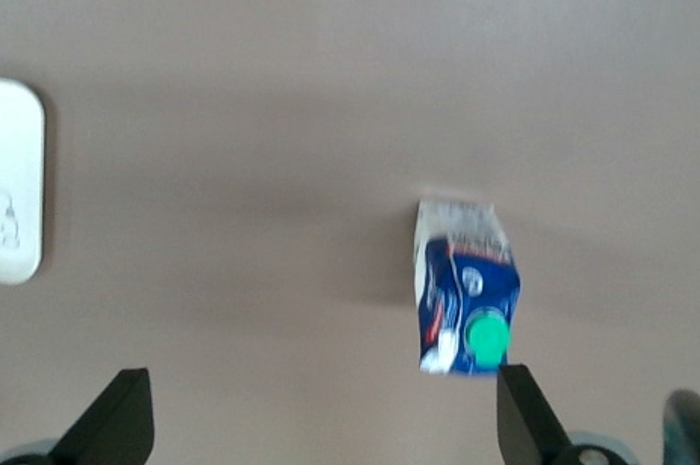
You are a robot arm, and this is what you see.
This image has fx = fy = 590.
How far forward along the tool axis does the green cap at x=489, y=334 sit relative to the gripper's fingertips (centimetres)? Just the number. 24.1
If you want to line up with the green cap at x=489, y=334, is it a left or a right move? right
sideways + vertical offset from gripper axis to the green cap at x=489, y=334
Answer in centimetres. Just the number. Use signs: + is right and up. 10.2, -9.1
